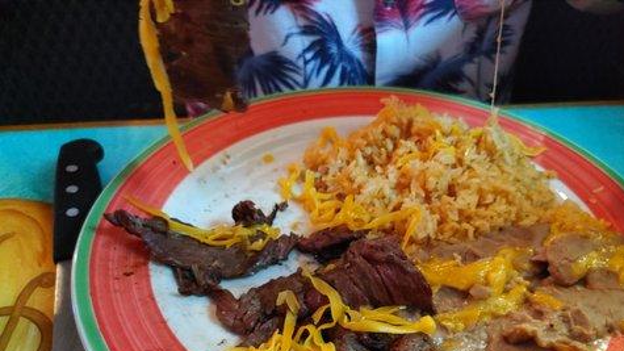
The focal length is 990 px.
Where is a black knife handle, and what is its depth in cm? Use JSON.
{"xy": [74, 192], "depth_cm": 53.7}
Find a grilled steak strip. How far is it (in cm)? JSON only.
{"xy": [200, 255], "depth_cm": 51.2}
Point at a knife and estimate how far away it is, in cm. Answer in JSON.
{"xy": [66, 331], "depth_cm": 47.6}
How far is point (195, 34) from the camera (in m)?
0.406
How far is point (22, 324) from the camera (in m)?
0.485
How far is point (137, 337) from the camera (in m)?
0.464
